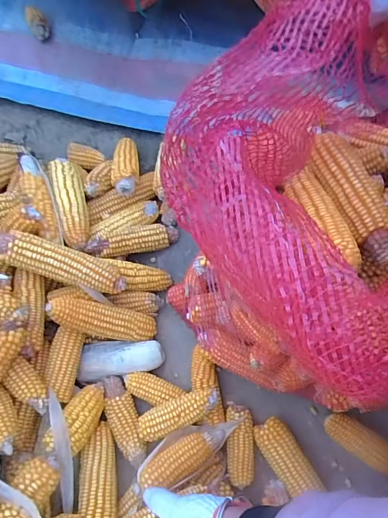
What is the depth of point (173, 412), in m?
0.55
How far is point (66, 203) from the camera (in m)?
0.63
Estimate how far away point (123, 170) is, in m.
0.67
